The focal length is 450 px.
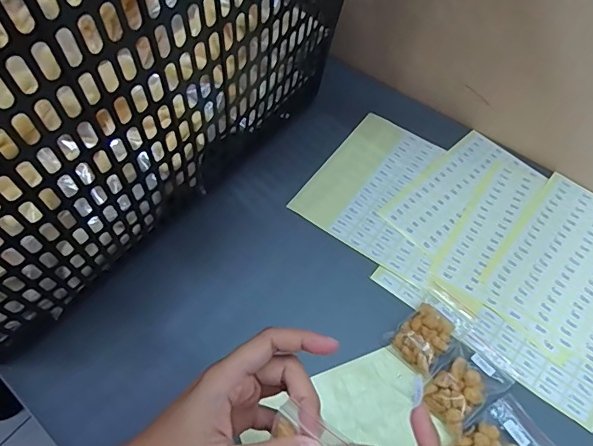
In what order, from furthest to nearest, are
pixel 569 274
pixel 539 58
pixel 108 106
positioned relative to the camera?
pixel 539 58, pixel 569 274, pixel 108 106

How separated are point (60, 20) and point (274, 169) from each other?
0.294 metres

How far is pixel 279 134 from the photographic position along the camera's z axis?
51.0cm

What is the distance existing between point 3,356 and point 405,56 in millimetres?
488

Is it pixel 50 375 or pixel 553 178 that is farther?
pixel 553 178

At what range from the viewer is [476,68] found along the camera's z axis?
0.492 metres

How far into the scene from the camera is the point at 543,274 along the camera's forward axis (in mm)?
421

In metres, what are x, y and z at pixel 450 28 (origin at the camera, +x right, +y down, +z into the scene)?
(0.163, -0.206, 0.476)

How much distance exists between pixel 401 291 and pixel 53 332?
312 mm

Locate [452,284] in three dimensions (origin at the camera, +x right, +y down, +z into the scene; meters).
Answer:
(0.144, 0.057, 0.416)

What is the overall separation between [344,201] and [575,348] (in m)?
0.244

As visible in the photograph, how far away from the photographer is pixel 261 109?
42.4 cm

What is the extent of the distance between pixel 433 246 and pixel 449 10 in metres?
0.245

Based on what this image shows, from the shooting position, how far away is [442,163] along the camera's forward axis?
49.2 cm

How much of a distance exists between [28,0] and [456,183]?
1.337 ft

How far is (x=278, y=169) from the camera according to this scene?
0.488 m

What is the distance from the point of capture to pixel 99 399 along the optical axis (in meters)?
0.374

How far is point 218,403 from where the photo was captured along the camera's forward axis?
0.237 metres

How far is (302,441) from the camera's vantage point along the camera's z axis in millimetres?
233

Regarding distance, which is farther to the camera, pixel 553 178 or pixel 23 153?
pixel 553 178

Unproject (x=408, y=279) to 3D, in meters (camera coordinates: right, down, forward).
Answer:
(0.105, 0.053, 0.422)

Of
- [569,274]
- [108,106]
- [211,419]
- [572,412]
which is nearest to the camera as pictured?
[211,419]
